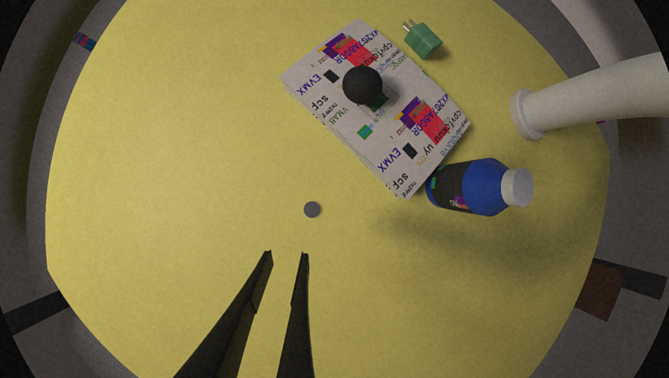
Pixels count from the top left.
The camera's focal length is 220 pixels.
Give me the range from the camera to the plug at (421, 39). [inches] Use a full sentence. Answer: The distance between the camera and the plug at (421, 39) comes out to 8.6 in.
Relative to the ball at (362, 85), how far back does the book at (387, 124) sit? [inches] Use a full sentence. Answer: The additional distance from the camera to the book at (387, 124), beyond the ball at (362, 85), is 1.6 in.
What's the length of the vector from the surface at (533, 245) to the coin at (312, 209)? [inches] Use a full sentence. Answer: A straight line from the surface at (533, 245) to the coin at (312, 209) would be 15.0 in long.
